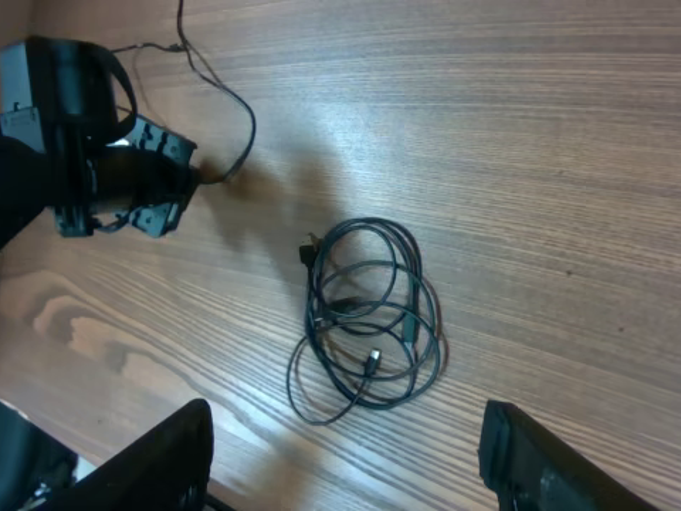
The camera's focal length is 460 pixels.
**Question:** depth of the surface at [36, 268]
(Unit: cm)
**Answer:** The distance from the camera to the surface at [36, 268] is 71.5 cm.

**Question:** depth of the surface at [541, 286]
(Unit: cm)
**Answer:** The distance from the camera to the surface at [541, 286] is 36.1 cm.

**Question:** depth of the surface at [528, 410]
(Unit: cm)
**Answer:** The distance from the camera to the surface at [528, 410] is 36.5 cm.

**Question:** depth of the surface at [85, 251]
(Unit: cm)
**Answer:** The distance from the camera to the surface at [85, 251] is 65.4 cm.

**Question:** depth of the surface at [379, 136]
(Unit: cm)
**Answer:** The distance from the camera to the surface at [379, 136] is 43.2 cm.

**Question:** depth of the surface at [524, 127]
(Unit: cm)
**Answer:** The distance from the camera to the surface at [524, 127] is 36.8 cm.

